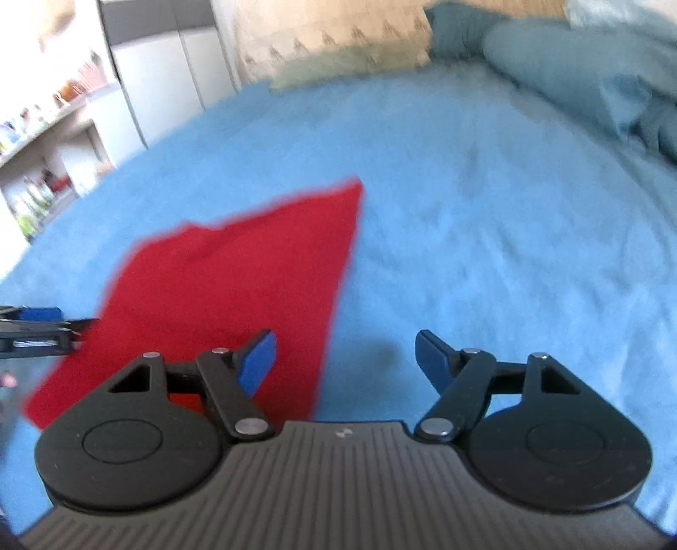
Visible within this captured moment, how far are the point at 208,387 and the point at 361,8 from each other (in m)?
1.714

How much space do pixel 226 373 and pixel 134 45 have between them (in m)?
1.409

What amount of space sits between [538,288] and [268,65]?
1.773m

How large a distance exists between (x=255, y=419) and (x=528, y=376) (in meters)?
0.072

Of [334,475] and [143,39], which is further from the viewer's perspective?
[143,39]

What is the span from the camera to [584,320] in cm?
16.6

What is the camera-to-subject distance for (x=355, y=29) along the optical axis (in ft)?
4.064

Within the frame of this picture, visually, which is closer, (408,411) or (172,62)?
(408,411)

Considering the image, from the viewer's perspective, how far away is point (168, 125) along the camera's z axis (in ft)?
3.576

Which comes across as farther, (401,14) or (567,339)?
(401,14)

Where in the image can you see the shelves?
(61, 117)

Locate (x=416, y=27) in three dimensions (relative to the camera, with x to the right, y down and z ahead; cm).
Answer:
(34.9, -116.8, 116.8)

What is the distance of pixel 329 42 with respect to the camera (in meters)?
1.304

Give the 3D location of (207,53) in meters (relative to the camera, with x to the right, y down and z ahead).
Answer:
(-0.720, -1.136, 1.260)

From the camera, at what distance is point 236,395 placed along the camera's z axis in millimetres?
70

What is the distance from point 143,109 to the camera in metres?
0.937

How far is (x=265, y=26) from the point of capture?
4.257 ft

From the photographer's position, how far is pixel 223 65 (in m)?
1.425
